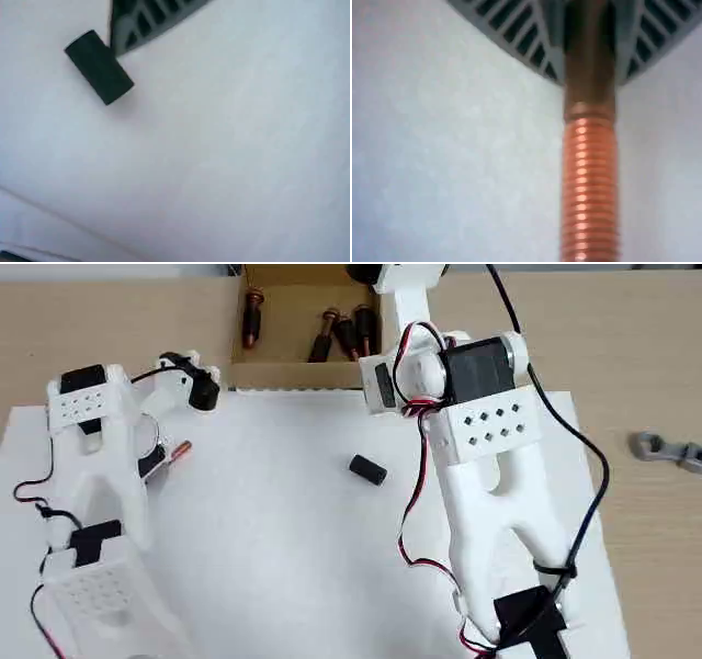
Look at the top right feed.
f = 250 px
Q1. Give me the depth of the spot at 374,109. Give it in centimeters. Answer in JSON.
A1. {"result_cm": 14.4}

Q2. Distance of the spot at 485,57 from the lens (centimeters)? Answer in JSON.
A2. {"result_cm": 13.5}

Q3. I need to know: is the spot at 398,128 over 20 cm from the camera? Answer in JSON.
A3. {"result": false}

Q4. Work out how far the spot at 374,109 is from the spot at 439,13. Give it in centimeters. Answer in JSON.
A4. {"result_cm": 6.7}

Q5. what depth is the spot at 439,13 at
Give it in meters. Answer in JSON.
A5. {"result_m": 0.125}

